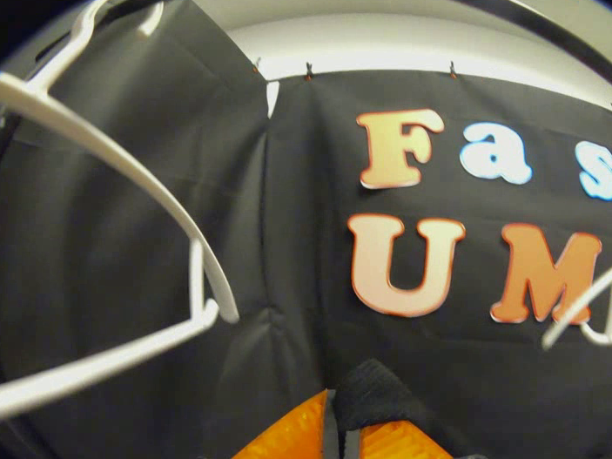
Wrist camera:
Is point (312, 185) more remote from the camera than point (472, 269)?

yep

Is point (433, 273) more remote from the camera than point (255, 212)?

nope

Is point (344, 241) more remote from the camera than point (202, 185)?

yep

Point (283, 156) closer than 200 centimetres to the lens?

yep

